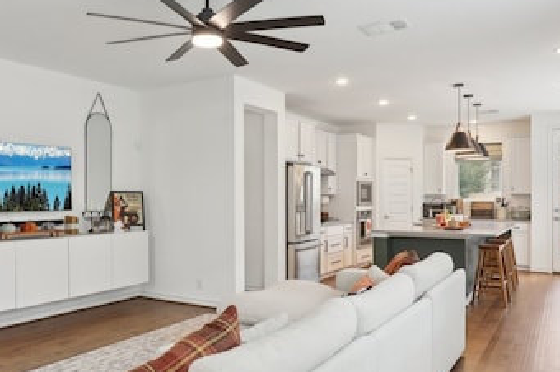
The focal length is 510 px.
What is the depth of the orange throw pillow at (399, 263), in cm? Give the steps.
Edge pixels: (383, 270), (417, 253)
Actual span ≈ 27.2 cm
Span in pixels = √((417 - 383)² + (270 - 253)²) = 38 px
Distance = focal length · actual span / span in pixels = 510 · 27.2 / 38 = 365.1 cm
